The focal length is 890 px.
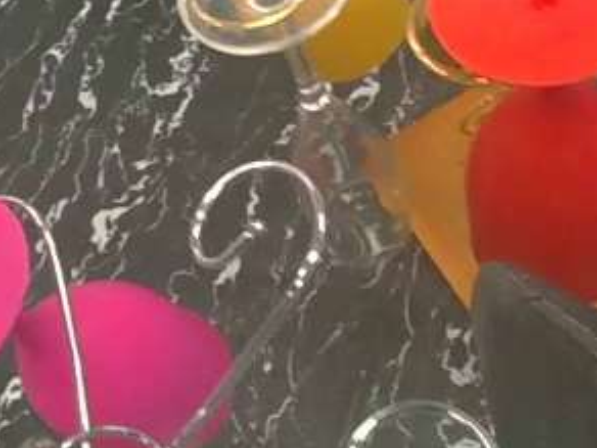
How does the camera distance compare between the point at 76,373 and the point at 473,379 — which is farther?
the point at 473,379

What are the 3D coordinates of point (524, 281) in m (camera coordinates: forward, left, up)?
(0.131, -0.032, -0.008)

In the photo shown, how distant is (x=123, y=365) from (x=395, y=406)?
26.4cm

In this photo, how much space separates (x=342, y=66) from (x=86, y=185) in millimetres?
325

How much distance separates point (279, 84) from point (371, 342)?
0.245 metres

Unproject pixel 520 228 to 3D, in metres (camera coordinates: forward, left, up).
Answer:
(0.370, -0.090, -0.001)

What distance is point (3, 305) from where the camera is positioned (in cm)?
30.0

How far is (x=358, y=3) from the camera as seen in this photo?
1.591 ft

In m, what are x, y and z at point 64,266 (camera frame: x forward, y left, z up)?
(0.725, 0.195, -0.035)

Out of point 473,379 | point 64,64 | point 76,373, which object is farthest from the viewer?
point 64,64

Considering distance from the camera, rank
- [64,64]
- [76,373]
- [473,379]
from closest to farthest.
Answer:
[76,373] < [473,379] < [64,64]

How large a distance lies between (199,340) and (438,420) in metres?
0.226

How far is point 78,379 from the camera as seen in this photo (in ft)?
1.149

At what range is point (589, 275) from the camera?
385 millimetres

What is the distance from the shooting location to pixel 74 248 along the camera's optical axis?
2.396 feet

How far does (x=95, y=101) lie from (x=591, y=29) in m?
0.593

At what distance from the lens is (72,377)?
0.353m

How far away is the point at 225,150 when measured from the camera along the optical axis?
735 mm

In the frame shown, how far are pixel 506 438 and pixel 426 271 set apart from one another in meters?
0.505

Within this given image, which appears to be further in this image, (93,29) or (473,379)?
(93,29)

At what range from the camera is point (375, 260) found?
648mm

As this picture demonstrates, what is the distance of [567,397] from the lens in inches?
4.39

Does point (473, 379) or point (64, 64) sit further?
point (64, 64)
